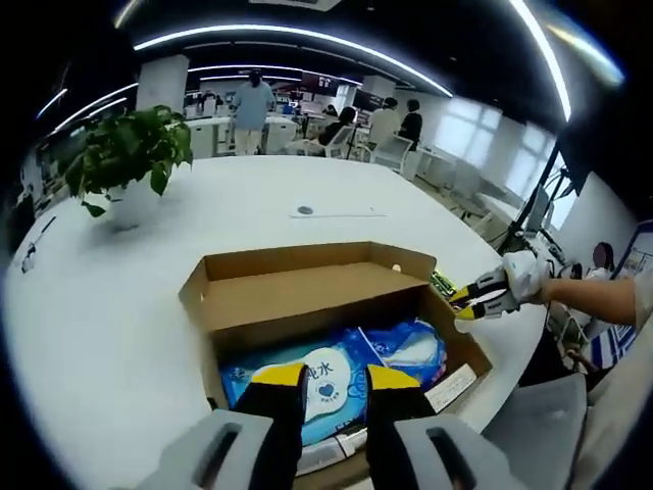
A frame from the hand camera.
Input: how much further is pixel <325, 272> than pixel <188, 360> from the cam
(A) 0.193 m (B) 0.133 m
Output: B
Input: In this picture, how far from the camera is pixel <286, 380>?
(A) 0.086 m (B) 0.024 m (C) 0.045 m
Output: A
Input: Looking at this photo, is pixel <504, 294> or pixel <469, 370> farther from where the picture was taken?
(A) pixel <469, 370> (B) pixel <504, 294>
Output: B
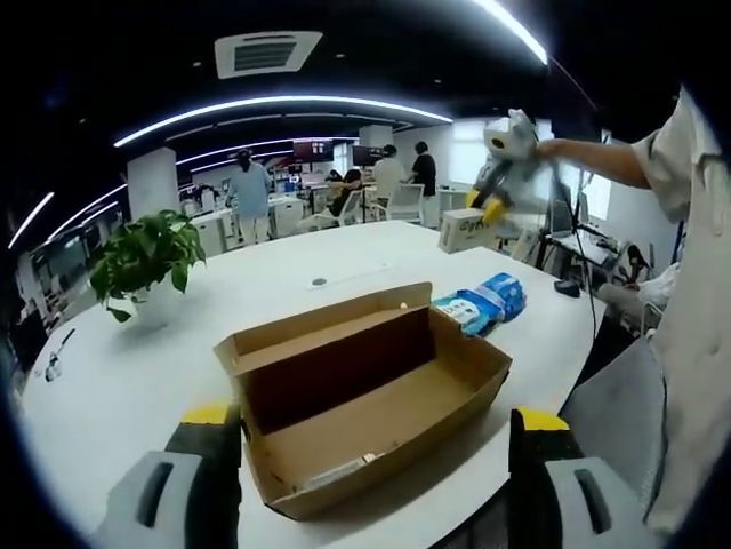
Input: In this picture, how far from the camera is pixel <407, 130>?
(A) 2.403 m (B) 1.110 m (C) 5.201 m
Output: C
Input: Looking at this photo, is pixel <345, 152> or pixel <186, 349> farther from where the picture was taken?
(A) pixel <345, 152> (B) pixel <186, 349>
Output: A
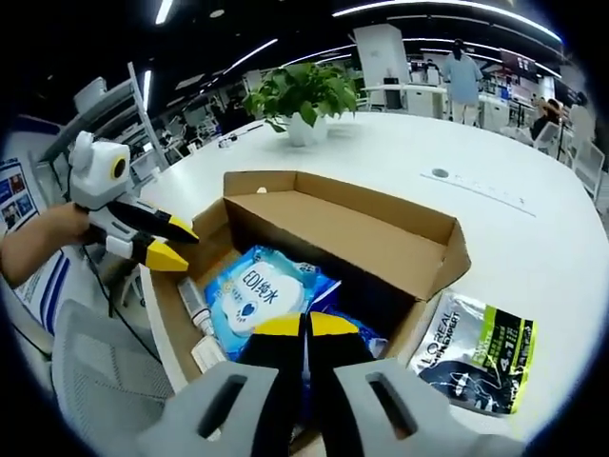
Input: In this picture, how far from the camera is pixel <241, 300>?
(A) 0.175 m (B) 0.362 m
Output: A
Input: Looking at this photo, is pixel <284, 144> or pixel <182, 152> farther from where the picture was taken?
(A) pixel <182, 152> (B) pixel <284, 144>
Output: A
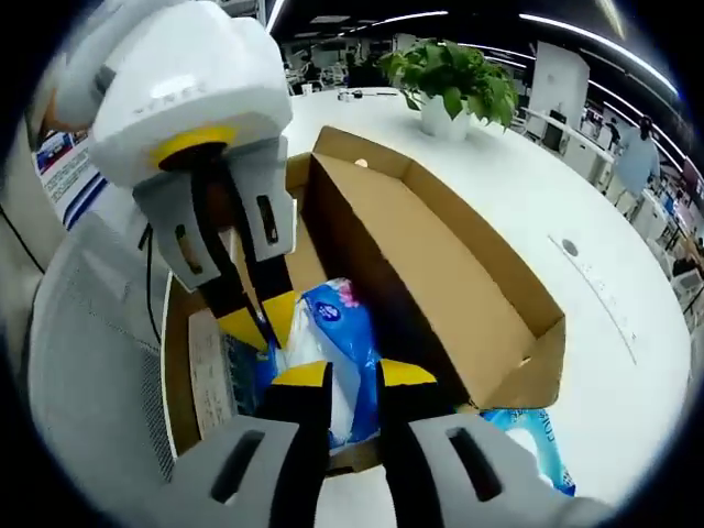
Input: In this picture, how far from the camera is pixel <504, 281>?
(A) 0.660 m (B) 0.205 m (C) 1.182 m (D) 0.368 m
Output: B
Input: Looking at this photo, is pixel <175, 352> or pixel <230, 355> farther from where the picture was taken?
(A) pixel <175, 352> (B) pixel <230, 355>
Output: B
